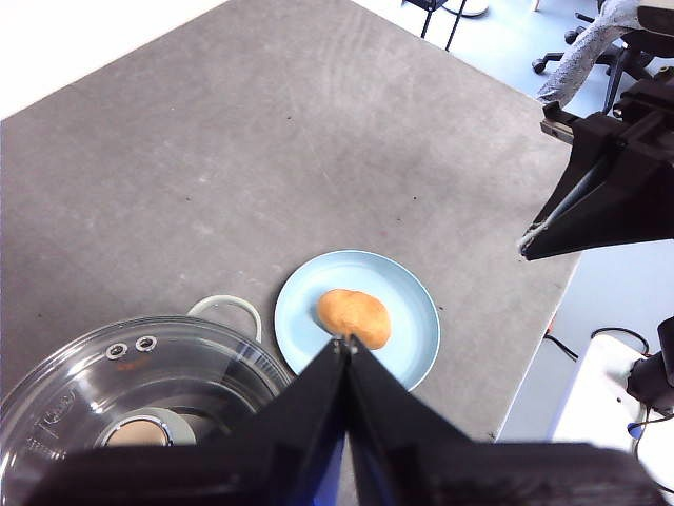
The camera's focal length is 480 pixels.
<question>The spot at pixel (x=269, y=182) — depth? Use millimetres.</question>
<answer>Around 697 mm.</answer>
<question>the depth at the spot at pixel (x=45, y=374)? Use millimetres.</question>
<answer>I'd estimate 383 mm.</answer>
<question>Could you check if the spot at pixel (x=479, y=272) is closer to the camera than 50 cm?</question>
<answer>nope</answer>
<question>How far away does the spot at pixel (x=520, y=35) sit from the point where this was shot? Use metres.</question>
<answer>2.55 m or so.</answer>
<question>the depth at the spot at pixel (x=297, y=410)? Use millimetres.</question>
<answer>Roughly 89 mm.</answer>
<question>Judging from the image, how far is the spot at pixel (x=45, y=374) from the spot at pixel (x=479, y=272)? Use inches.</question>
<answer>Just about 20 in.</answer>
